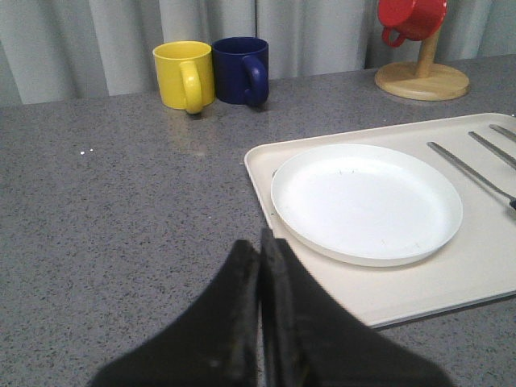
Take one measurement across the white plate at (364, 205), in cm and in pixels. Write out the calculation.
Physical span ≈ 18.2 cm
Edge pixels: (271, 189), (461, 221)
Apparent span = sqrt((461 - 271)^2 + (221 - 189)^2) = 193 px
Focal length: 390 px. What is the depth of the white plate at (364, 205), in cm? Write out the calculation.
Distance = focal length * physical span / apparent span = 390 * 18.2 / 193 = 36.8 cm
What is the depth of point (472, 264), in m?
0.342
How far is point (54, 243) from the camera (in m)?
0.378
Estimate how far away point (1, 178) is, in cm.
47.0
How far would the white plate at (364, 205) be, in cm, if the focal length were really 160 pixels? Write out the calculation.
Distance = focal length * physical span / apparent span = 160 * 18.2 / 193 = 15.1 cm
